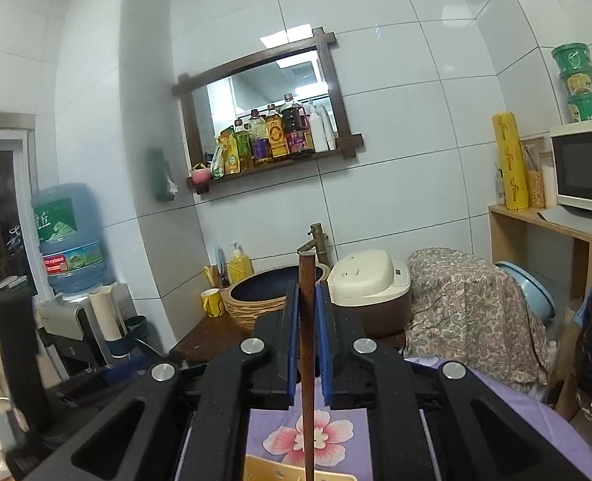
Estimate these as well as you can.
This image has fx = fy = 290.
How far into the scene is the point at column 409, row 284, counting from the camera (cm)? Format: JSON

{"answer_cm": 73.7}

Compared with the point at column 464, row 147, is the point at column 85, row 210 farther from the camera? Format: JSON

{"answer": false}

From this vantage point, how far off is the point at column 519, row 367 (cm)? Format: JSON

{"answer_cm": 66.7}

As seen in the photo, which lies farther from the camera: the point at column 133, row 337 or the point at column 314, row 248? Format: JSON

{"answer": "point at column 314, row 248"}

